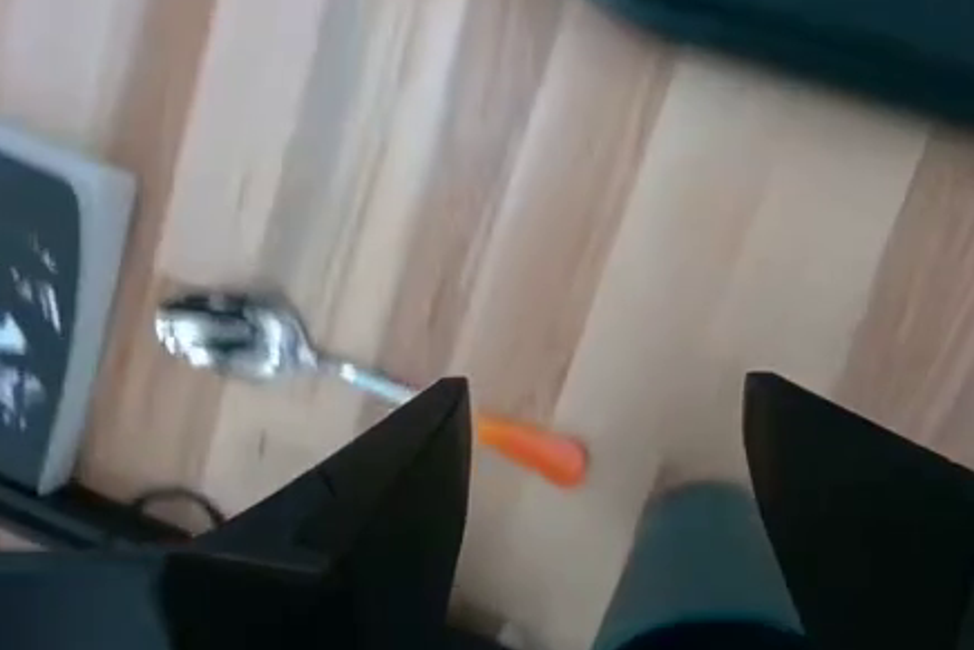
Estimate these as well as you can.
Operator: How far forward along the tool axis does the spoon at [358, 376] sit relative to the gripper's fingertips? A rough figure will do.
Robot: Something like 7 in.
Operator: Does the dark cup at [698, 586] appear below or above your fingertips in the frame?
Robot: The dark cup at [698, 586] appears below the fingertips in the frame.
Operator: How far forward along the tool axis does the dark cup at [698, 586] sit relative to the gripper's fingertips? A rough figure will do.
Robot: Something like 2 in.
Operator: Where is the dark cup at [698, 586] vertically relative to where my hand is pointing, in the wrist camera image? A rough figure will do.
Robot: That's 3 in down, gripper frame.
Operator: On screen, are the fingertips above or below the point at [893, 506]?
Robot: The fingertips appear above the point at [893, 506] in the frame.
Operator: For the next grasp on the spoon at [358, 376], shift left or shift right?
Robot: It's left for the spoon at [358, 376].
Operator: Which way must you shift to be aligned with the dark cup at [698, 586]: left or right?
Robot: Right, no doubt.
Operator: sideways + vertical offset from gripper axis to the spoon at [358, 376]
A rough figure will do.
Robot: Go 3 in left and 3 in down.
